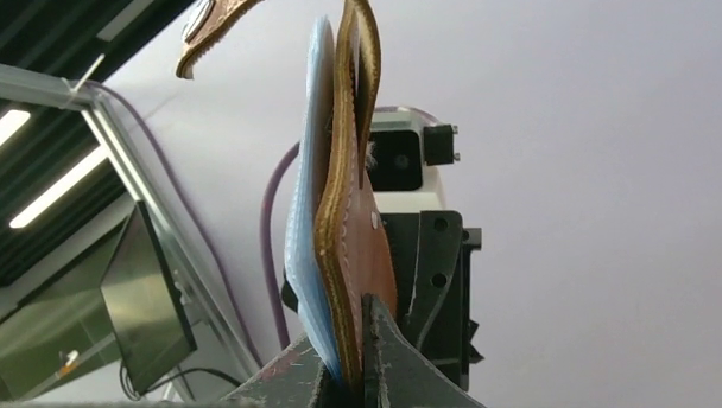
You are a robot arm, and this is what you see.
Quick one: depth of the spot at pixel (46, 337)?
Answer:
about 412.0 cm
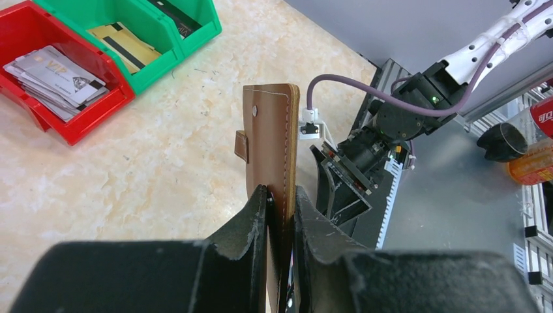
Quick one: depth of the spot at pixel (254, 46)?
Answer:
about 64.1 cm
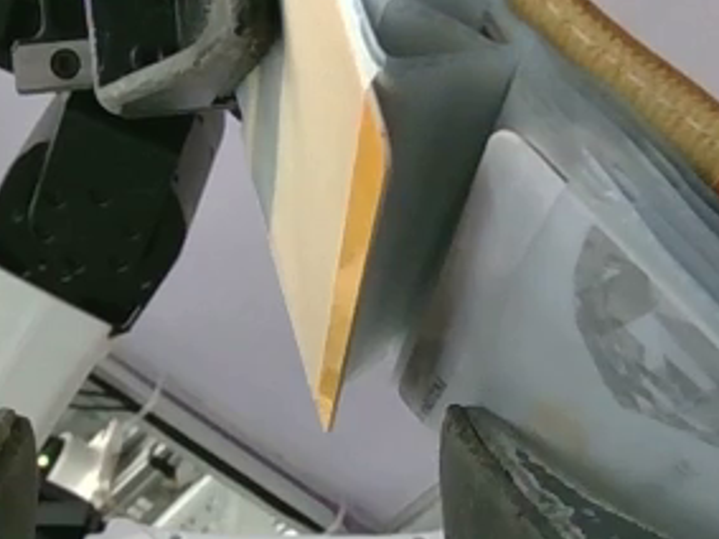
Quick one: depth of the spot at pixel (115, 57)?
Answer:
about 19.1 cm
